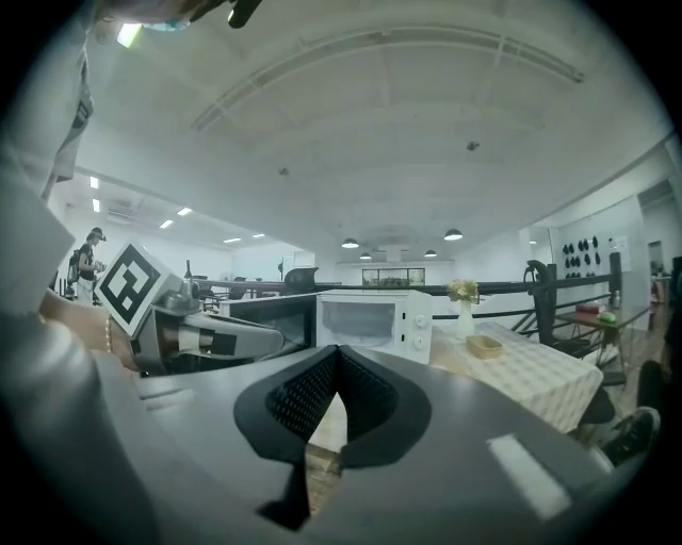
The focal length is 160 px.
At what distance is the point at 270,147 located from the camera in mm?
2106

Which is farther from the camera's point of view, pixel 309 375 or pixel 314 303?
pixel 314 303

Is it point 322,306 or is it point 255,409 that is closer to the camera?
point 255,409

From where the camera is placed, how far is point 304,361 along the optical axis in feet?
0.258

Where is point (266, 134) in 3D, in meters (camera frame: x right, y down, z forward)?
(-1.086, -2.050, 1.931)

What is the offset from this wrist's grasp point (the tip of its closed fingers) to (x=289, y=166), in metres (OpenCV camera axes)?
(-0.831, -1.810, 2.343)

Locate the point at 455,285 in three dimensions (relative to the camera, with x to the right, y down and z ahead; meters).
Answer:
(0.573, 0.084, 0.686)

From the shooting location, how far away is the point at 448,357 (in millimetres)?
496

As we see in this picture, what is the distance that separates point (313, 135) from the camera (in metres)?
2.018

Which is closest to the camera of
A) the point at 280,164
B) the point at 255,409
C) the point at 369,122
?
the point at 255,409

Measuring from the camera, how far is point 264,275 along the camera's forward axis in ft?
15.432

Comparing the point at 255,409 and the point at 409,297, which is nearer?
the point at 255,409

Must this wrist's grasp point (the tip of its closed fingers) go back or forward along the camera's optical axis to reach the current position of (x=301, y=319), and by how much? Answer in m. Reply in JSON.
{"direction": "forward", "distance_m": 0.415}

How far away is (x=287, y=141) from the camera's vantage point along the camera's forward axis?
2.060 m

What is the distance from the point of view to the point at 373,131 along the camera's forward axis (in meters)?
1.950

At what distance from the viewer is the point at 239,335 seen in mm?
121

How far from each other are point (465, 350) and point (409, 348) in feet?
0.978

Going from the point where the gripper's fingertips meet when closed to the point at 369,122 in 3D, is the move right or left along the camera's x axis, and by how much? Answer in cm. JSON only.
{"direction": "right", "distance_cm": 45.3}

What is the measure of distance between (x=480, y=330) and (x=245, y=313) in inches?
41.62

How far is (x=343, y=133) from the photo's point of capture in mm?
1992

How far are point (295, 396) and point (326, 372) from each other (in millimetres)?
27

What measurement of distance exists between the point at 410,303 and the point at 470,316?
0.449m

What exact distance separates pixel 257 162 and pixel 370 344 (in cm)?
306.1

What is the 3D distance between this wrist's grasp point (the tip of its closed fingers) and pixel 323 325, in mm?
529

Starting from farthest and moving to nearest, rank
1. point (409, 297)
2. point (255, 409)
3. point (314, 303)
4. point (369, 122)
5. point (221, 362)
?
point (369, 122) > point (314, 303) > point (409, 297) > point (221, 362) > point (255, 409)

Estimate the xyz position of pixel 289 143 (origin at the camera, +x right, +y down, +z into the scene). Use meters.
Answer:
(-0.761, -1.961, 2.095)

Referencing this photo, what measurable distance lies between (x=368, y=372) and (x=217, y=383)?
2.71 inches
